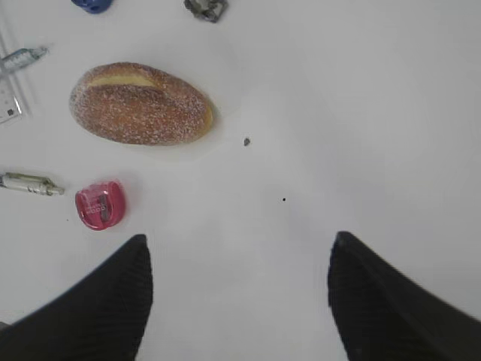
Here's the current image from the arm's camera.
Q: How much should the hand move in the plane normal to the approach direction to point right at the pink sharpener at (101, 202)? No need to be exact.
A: 5 in left; 3 in down
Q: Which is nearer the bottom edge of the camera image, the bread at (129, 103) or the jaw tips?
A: the jaw tips
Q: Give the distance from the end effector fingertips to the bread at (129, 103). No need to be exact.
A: 7 in
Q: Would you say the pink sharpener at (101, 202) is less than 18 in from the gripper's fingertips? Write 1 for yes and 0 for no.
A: 1
